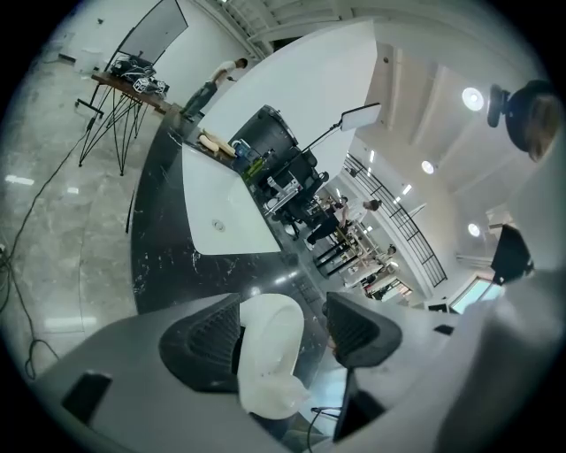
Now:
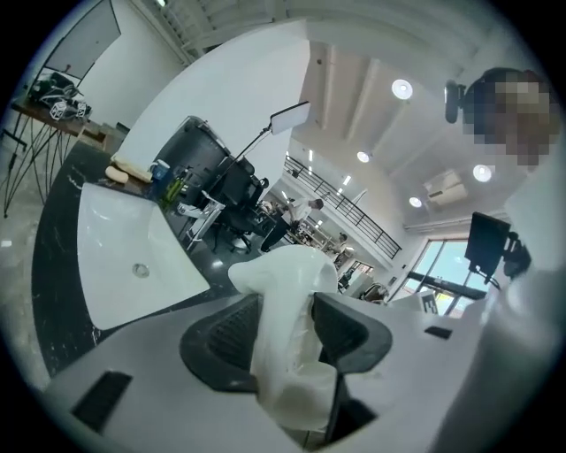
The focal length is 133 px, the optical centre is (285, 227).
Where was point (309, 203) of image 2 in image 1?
[363, 205]
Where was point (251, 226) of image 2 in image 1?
[304, 215]
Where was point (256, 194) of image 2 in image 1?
[314, 186]
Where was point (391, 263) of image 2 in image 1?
[432, 291]
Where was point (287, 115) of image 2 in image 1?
[359, 114]
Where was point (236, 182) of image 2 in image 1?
[297, 172]
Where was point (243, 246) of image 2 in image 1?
[292, 233]
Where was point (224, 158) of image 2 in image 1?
[290, 148]
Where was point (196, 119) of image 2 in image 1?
[270, 108]
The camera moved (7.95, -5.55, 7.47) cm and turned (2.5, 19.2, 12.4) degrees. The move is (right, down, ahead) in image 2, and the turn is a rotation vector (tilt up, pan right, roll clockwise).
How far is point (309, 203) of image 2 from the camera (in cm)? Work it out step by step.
In image 1: (363, 205)
Lens distortion: too large to triangulate
Depth: about 277.5 cm
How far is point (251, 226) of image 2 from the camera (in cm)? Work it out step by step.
In image 1: (304, 215)
Lens distortion: small
Corrected for the turn = (304, 215) rotated by (-2.5, -19.2, -12.4) degrees = (257, 222)
Parallax in x = 257 - 251 = 6 px, too small to triangulate
Depth: about 190.9 cm
